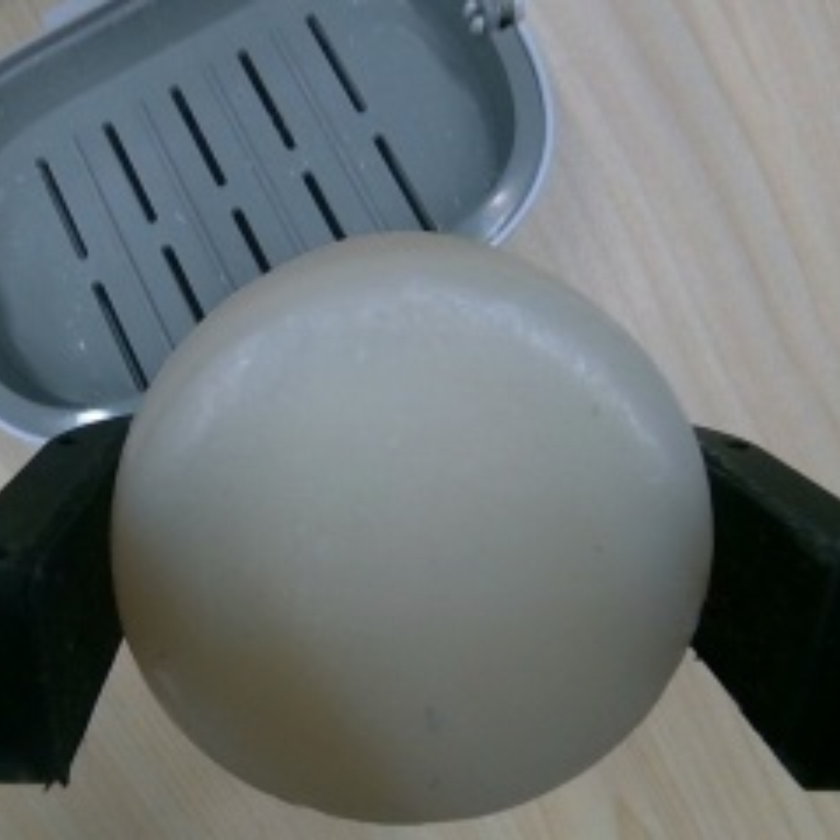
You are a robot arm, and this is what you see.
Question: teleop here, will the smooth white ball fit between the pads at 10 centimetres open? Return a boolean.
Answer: True

